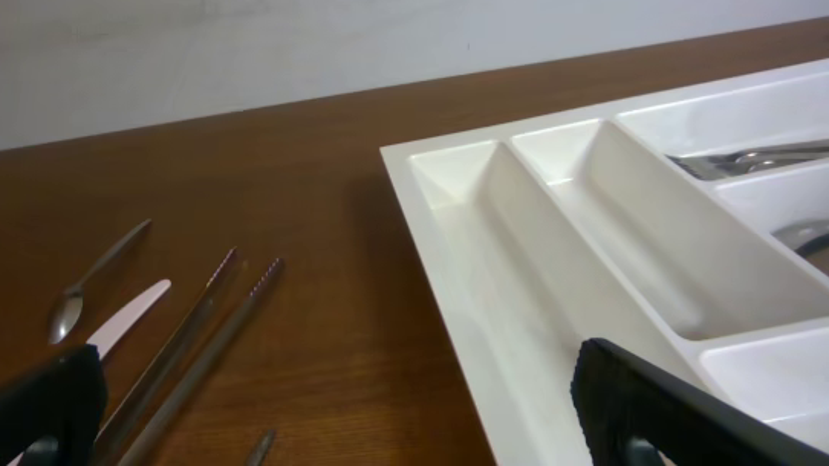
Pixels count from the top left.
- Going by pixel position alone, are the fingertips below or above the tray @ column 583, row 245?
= below
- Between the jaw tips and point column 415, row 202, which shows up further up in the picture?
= point column 415, row 202
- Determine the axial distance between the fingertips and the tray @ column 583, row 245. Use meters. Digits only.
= 0.171
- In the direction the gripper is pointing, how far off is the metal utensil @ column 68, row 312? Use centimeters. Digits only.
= 21.1
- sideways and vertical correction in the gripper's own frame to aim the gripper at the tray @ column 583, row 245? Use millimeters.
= 138 to the right, 80 down
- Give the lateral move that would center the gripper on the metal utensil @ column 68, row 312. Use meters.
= 0.199 to the left
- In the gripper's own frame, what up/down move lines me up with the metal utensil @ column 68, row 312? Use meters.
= 0.163 down
